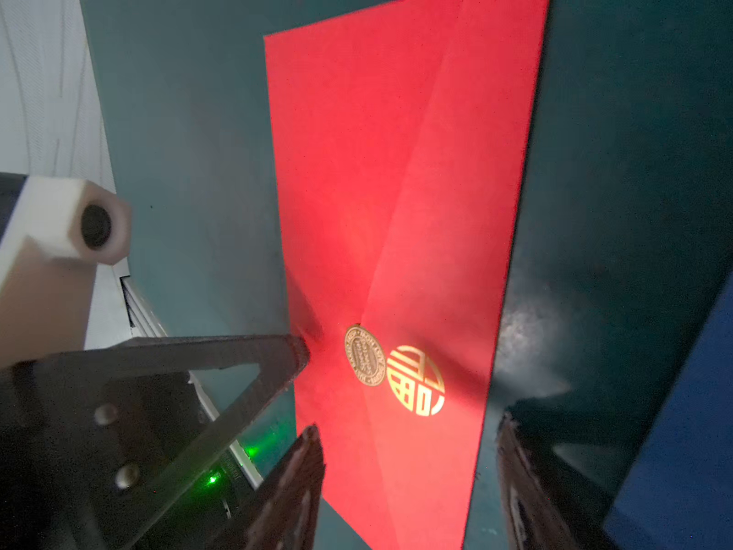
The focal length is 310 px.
Tell me how to nudge the arm so it's aiming right at the gold sticker at column 363, row 350. 1.7 centimetres left, 0.4 centimetres up.
What is the up/down distance the TCP must travel in the tool frame to align with the envelope? 9.3 centimetres up.
Robot, how far forward along the gripper's axis is the envelope from your fingertips? 3.8 centimetres.
